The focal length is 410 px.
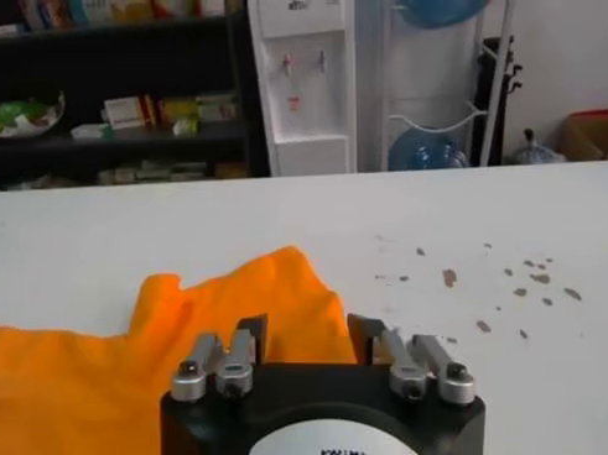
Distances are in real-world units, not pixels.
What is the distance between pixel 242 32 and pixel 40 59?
87.6cm

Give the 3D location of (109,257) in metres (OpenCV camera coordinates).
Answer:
(-0.158, 0.025, 0.326)

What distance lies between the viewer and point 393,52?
1.527 metres

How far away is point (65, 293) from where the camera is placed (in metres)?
0.293

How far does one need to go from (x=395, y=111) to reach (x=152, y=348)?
1.570 m

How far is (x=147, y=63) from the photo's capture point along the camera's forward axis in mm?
1549

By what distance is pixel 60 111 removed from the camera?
1.636m

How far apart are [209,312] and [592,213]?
29.6 cm

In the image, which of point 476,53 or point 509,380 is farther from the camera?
point 476,53

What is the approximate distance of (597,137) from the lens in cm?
158.2

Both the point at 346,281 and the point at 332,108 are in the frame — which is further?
the point at 332,108

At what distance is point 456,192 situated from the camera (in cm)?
36.2

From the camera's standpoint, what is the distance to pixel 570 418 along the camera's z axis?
19.3 cm

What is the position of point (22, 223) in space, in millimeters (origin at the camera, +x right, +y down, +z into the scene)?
(-272, -4, 384)

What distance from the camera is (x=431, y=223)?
0.328 m

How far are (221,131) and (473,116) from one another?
0.852 meters

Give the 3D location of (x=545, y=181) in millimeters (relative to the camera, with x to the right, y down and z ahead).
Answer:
(210, -40, 364)

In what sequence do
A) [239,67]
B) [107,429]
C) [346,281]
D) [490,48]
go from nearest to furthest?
1. [107,429]
2. [346,281]
3. [239,67]
4. [490,48]

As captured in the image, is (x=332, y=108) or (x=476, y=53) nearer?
(x=332, y=108)

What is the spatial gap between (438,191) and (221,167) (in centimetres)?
147.3

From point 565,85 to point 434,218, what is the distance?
5.177 ft

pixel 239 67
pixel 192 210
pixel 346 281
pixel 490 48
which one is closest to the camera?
pixel 346 281

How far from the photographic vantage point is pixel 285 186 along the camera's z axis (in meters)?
0.398
